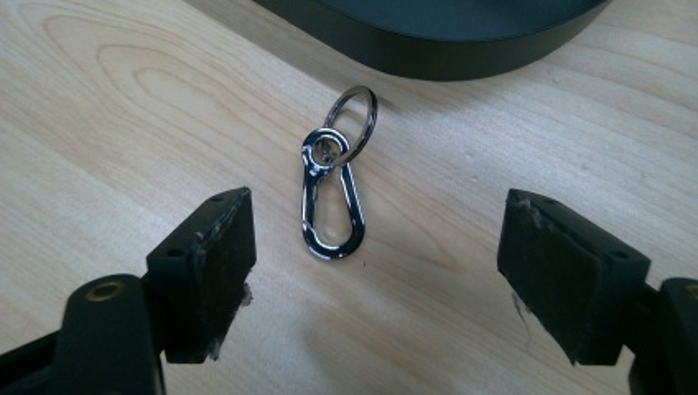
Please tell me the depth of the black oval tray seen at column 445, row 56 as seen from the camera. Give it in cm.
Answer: 11.8 cm or so.
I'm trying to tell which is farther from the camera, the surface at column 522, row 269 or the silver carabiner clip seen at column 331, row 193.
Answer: The silver carabiner clip seen at column 331, row 193 is deeper.
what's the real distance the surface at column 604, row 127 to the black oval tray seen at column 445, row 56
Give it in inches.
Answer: Approximately 2.7 in.
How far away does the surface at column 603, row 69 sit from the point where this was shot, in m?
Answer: 0.133 m or so.
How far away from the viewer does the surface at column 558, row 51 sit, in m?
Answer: Roughly 0.136 m.
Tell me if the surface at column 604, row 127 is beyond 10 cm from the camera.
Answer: Yes.
